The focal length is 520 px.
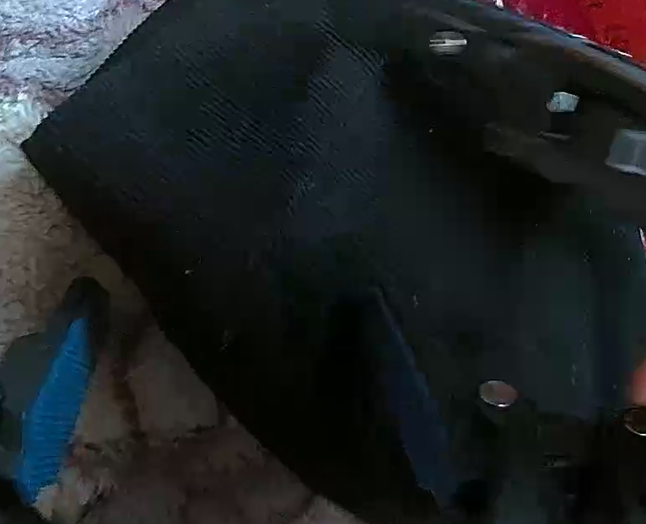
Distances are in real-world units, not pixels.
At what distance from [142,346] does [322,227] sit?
0.053 meters

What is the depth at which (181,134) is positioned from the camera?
10.5cm

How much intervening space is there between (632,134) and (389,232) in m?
0.073

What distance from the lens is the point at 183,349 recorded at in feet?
0.395

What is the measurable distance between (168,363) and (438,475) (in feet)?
0.245

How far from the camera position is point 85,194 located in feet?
0.327

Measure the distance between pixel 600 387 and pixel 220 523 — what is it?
132 mm

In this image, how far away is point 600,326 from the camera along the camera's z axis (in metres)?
0.165

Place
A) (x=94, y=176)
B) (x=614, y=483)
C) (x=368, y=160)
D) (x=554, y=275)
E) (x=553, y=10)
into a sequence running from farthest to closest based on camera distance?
(x=553, y=10)
(x=554, y=275)
(x=368, y=160)
(x=94, y=176)
(x=614, y=483)

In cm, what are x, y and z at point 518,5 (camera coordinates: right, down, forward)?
(11.3, -13.3, 24.5)

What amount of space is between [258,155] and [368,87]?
0.039 m

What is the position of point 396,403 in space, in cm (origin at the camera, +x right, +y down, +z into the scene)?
(1.4, 2.6, 9.0)

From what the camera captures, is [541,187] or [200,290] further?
[541,187]

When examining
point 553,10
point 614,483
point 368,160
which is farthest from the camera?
point 553,10

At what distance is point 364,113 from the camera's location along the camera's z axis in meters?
0.130

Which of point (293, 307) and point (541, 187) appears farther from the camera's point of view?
point (541, 187)

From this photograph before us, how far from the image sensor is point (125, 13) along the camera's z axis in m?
0.127

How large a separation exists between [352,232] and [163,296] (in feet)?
0.150

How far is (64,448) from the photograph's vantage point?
3.31 inches

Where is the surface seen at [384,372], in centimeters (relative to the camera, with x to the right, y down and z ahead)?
(1.2, 2.1, 9.8)

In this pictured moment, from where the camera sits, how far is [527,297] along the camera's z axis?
0.150m

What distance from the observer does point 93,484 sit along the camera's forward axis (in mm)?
117
